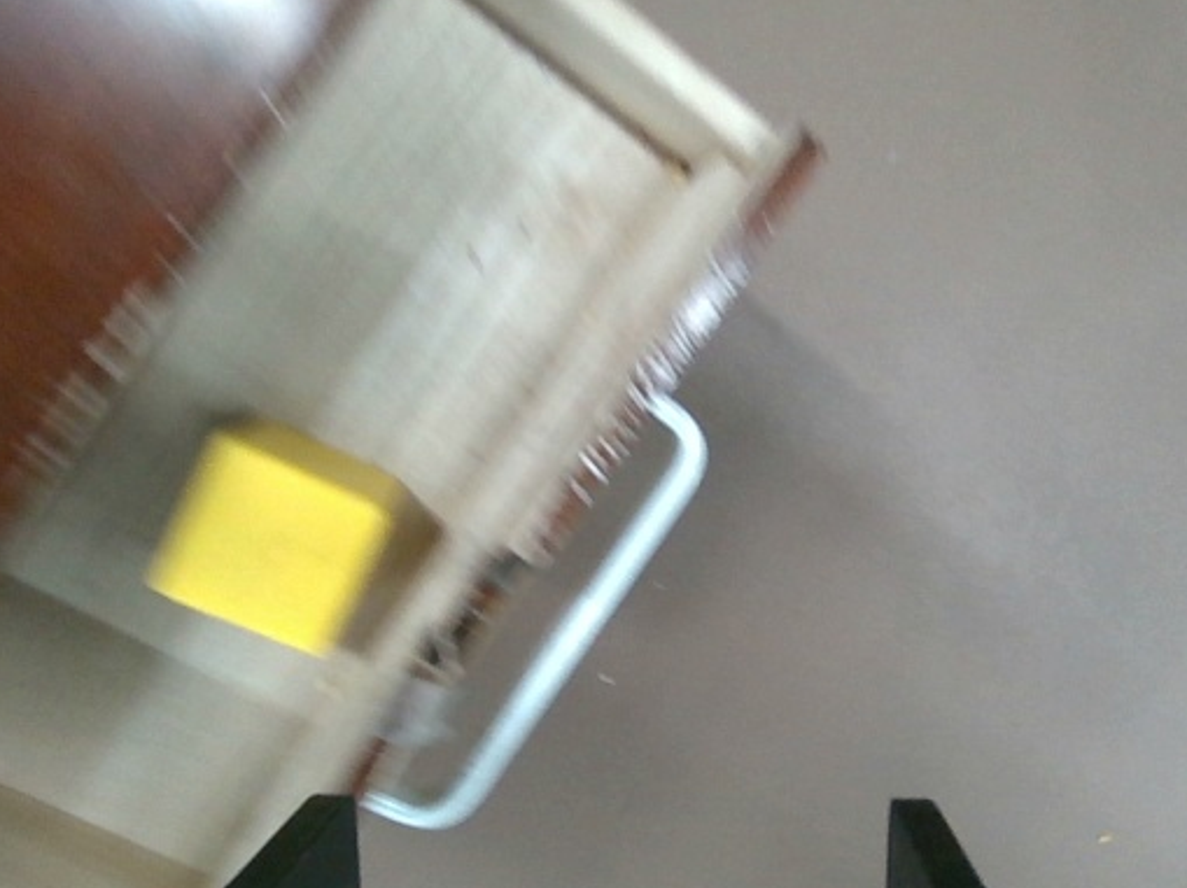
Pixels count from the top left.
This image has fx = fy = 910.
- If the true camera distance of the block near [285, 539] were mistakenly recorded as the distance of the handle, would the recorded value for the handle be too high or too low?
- too low
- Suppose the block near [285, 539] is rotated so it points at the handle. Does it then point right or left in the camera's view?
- right
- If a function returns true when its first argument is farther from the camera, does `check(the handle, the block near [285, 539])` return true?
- yes
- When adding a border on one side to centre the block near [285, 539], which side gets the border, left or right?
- left
